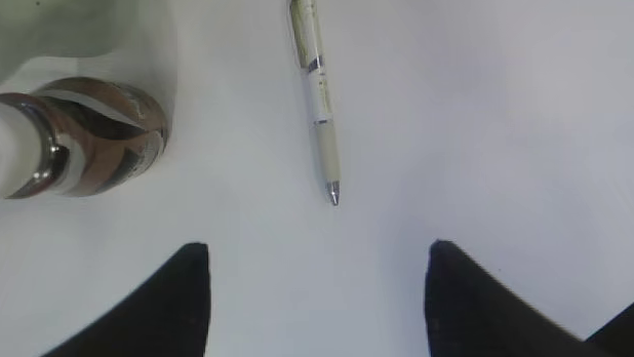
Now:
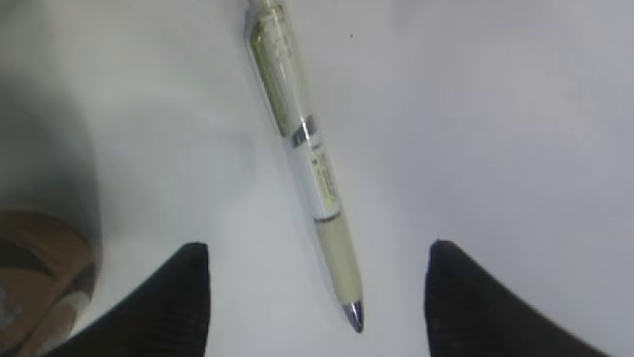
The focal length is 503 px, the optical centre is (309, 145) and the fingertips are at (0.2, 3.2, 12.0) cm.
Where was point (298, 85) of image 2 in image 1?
[316, 34]
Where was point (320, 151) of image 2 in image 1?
[324, 77]
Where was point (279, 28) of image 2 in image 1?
out of view
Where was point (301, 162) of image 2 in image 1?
[311, 82]
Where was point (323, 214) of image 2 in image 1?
[320, 118]
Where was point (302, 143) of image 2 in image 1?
[313, 69]
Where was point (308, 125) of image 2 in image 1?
[319, 60]
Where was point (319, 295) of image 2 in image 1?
[310, 178]
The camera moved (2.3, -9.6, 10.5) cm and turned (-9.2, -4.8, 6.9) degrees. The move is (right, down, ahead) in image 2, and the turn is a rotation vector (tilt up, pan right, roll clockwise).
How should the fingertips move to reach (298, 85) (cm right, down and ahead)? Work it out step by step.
Same point in image 1: (316, 34)
Lens distortion: small
Without the rotation = (316, 34) rotated by (9.2, 4.8, -6.9) degrees = (341, -58)
Disparity in y = -58 − 85 = -143 px
Pixels from centre = -58 − 145 = -203 px
Depth = (focal length × move down − pixels from centre × move ahead) / disparity = (503 × (-9.6) − (-203) × 10.5) / (-143) = (-4828.8 − (-2131.5)) / (-143) = -2697.3 / (-143) = 18.9 cm
Right of the camera = (x − centre x) × depth / focal length = (298 − 309) × 18.9 / 503 = -0.4 cm
Down from the camera = (y − centre y) × depth / focal length = (85 − 145) × 18.9 / 503 = -2.3 cm
From the fingertips = (right, down, depth) − fingertips = (-0.4, -2.3, 18.9) − (0.2, 3.2, 12.0) = (-0.6, -5.5, 6.9) cm
Between the fingers? no
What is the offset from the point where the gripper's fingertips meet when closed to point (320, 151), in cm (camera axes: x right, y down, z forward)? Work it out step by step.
Same point in image 1: (324, 77)
Lens distortion: small
Without the rotation = (324, 77) rotated by (9.2, 4.8, -6.9) degrees = (354, -12)
Disparity in y = -12 − 151 = -163 px
Pixels from centre = -12 − 145 = -157 px
Depth = (focal length × move down − pixels from centre × move ahead) / disparity = (503 × (-9.6) − (-157) × 10.5) / (-163) = (-4828.8 − (-1648.5)) / (-163) = -3180.3 / (-163) = 19.5 cm
Right of the camera = (x − centre x) × depth / focal length = (320 − 309) × 19.5 / 503 = 0.4 cm
Down from the camera = (y − centre y) × depth / focal length = (151 − 145) × 19.5 / 503 = 0.2 cm
From the fingertips = (right, down, depth) − fingertips = (0.4, 0.2, 19.5) − (0.2, 3.2, 12.0) = (0.2, -3.0, 7.5) cm
Between the fingers? no
